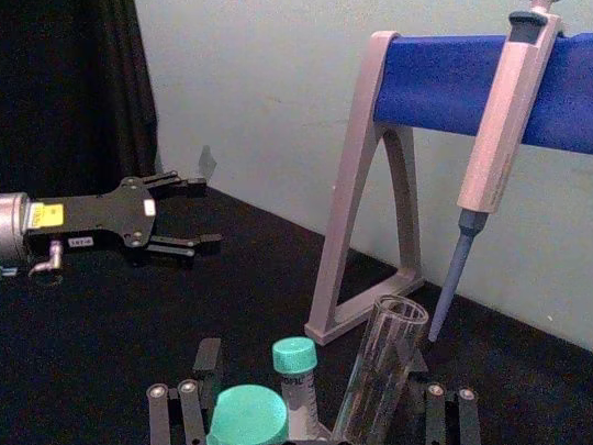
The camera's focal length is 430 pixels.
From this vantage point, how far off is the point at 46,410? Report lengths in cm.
From the lens, the point at 46,410 is about 33.0 centimeters away.

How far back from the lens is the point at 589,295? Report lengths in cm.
The estimated depth of the point at 589,295 from the camera is 39.1 centimeters.

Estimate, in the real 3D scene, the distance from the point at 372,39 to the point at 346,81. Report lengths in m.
The direct distance between the point at 372,39 and the point at 346,81 works out to 0.176 meters.

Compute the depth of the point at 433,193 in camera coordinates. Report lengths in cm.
From the viewpoint of this photo, the point at 433,193 is 48.2 centimeters away.

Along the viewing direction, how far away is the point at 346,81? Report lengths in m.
The distance between the lens and the point at 346,81 is 0.530 meters.

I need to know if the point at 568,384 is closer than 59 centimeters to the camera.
yes

